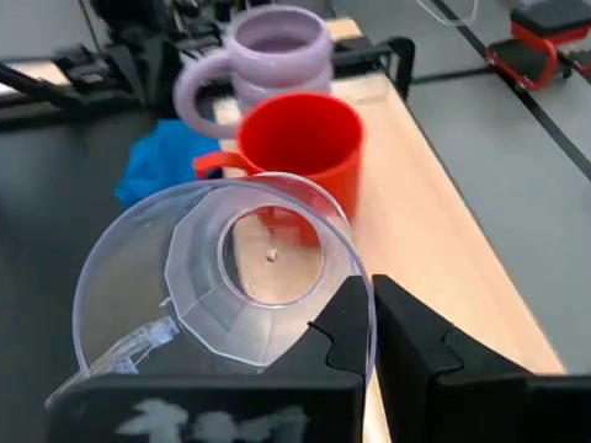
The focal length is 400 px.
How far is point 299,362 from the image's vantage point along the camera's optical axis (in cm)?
6.1

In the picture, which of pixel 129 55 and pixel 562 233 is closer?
pixel 129 55

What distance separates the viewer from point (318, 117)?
0.30 m

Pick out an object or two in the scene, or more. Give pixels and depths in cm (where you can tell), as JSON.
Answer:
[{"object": "red mug", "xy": [301, 145], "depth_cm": 31.2}, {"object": "lilac mug", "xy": [265, 52]}]

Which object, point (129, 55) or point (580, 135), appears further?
point (580, 135)

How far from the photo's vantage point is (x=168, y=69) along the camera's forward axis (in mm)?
471

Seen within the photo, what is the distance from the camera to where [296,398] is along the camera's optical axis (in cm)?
3.4

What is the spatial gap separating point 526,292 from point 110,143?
133.9 centimetres

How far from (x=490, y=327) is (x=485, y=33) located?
103.04 inches

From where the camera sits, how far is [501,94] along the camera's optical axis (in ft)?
6.55

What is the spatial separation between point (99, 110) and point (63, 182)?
0.512 feet

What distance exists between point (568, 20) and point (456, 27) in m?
0.65

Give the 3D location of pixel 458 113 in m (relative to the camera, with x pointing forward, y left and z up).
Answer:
(1.931, -0.819, 0.540)

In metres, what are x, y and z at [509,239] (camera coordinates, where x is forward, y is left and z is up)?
(1.459, -0.819, -0.069)

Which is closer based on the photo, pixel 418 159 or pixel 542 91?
pixel 418 159

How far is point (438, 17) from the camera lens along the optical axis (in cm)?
250.4

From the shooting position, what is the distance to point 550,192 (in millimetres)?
1576

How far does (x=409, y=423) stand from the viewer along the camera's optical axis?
0.07m
